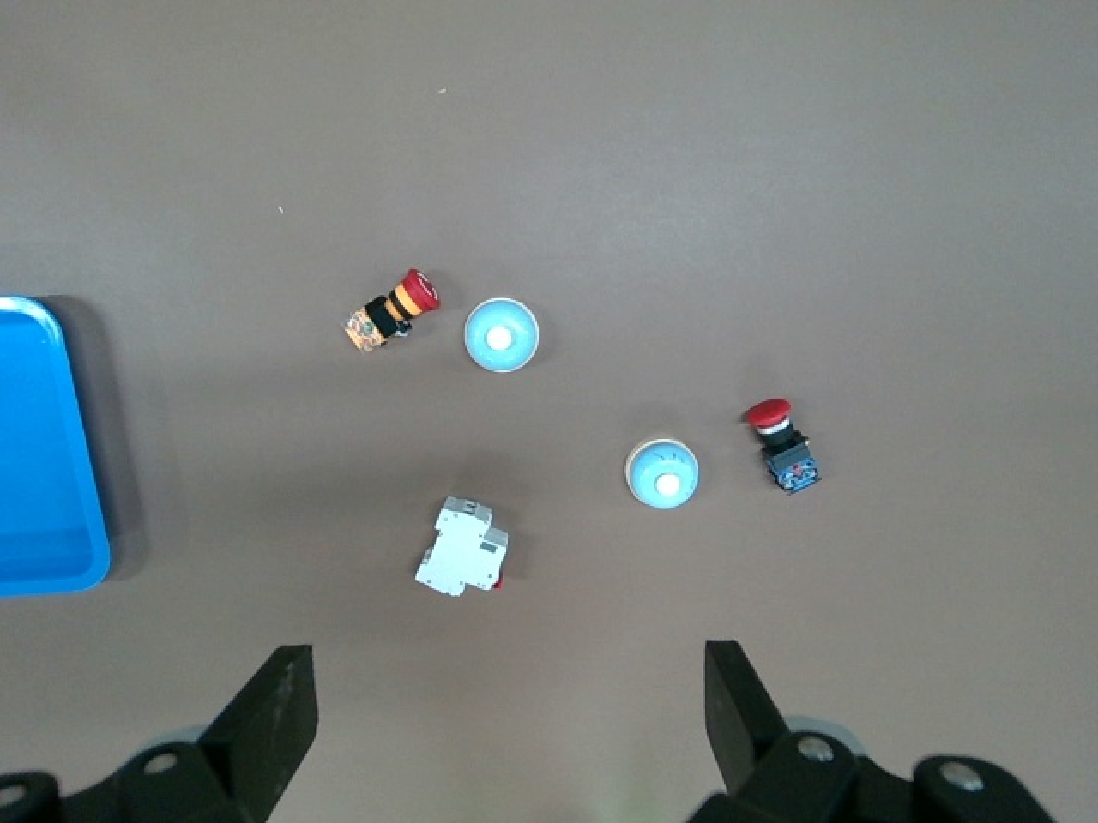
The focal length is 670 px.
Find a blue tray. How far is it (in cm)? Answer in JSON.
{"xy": [55, 549], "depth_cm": 60.9}
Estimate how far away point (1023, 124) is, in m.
0.543
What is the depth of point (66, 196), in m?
0.553
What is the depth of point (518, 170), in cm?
55.1
